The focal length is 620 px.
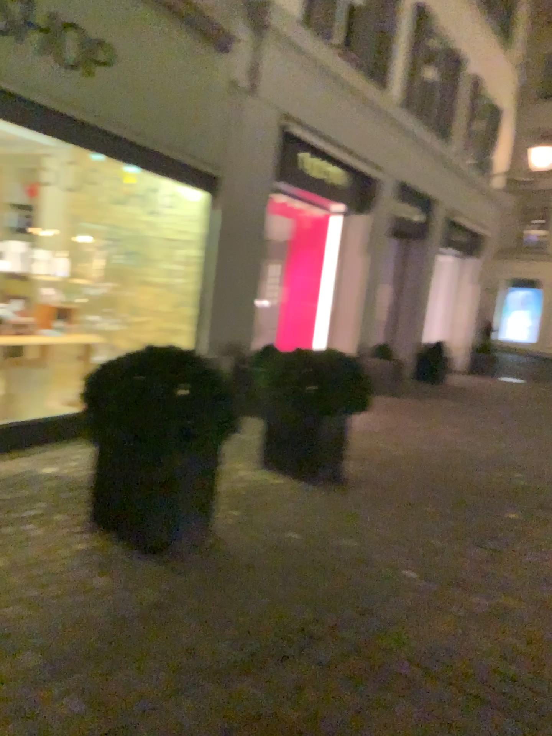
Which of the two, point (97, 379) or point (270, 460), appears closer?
point (97, 379)

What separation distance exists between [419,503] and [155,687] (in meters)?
2.57

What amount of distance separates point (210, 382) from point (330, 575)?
1131 millimetres

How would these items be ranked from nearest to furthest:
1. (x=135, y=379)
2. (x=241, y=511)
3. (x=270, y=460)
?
1. (x=135, y=379)
2. (x=241, y=511)
3. (x=270, y=460)

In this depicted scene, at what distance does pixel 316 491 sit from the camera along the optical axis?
13.9 ft

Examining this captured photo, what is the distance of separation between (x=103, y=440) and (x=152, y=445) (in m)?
0.35

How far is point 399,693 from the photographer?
221cm

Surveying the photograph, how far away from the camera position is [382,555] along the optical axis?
3.36 metres

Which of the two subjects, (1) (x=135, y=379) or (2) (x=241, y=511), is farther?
(2) (x=241, y=511)

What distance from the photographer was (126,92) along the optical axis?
4590 mm

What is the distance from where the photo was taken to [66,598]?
2551 mm

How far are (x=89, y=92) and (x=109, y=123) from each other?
28cm

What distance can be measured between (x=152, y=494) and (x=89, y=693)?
1187 millimetres

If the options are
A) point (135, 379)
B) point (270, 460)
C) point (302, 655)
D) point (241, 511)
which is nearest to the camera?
point (302, 655)

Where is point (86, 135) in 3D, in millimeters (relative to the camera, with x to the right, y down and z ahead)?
(-1329, -1584, 4344)

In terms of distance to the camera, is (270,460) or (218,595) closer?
(218,595)

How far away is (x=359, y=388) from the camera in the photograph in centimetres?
444

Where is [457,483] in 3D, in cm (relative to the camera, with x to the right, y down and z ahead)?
(142, 96, 479)

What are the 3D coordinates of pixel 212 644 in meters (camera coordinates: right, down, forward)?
(-0.24, 1.10, 2.38)

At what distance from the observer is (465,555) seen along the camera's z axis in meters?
3.52

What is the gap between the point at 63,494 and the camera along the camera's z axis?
356cm

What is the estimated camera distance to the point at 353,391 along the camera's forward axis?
4.42 meters

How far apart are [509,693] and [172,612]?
1.33 m
